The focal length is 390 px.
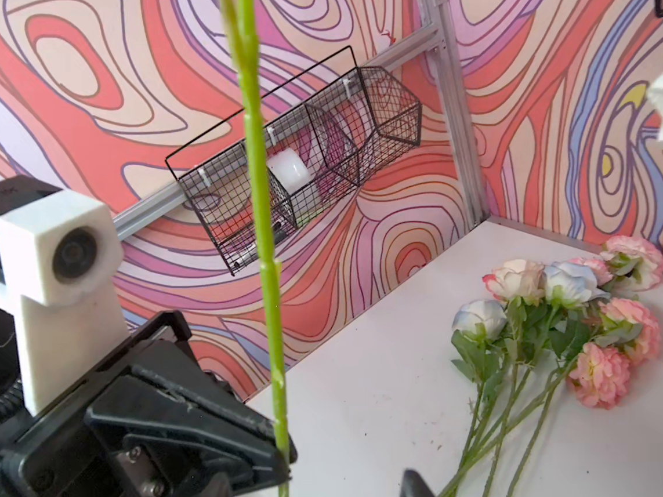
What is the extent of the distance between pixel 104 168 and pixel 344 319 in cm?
53.2

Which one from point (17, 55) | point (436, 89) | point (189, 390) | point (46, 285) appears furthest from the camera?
point (436, 89)

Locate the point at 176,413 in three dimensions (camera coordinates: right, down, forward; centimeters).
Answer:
(-6.0, 6.0, 14.4)

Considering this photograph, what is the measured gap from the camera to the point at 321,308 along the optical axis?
0.822 meters

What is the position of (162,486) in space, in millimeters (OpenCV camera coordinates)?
(-74, 97, 161)

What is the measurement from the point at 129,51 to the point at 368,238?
1.698 feet

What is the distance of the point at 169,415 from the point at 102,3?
589 millimetres

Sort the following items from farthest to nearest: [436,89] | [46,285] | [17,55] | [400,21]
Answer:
[436,89]
[400,21]
[17,55]
[46,285]

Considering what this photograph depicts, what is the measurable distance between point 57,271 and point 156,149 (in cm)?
52.3

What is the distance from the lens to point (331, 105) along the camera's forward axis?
0.689 metres

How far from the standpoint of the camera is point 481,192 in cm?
89.6

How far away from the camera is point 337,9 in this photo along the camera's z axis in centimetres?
67.5

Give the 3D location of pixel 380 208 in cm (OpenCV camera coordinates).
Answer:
(9.8, -7.6, 82.2)

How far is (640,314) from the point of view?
48.0 centimetres

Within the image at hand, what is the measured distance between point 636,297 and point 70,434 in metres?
0.696

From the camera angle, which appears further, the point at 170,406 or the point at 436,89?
the point at 436,89

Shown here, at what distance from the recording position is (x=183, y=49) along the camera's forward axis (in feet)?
1.919

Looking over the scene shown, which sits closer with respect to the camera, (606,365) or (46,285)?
(46,285)

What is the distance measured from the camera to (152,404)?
148 mm

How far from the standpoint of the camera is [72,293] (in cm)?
14.0

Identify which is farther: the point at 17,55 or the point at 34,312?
the point at 17,55

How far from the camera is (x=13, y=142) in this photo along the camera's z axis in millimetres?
518

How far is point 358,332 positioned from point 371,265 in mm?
157
